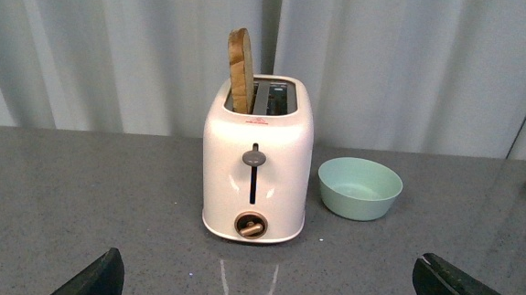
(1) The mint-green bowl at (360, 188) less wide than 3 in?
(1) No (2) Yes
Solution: 1
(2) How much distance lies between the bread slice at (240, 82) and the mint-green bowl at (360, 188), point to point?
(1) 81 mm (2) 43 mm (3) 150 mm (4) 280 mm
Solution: 4
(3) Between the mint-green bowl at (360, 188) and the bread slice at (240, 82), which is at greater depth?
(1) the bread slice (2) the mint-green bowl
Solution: 2
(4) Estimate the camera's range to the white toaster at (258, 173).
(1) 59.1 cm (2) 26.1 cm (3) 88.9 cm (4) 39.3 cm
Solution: 4
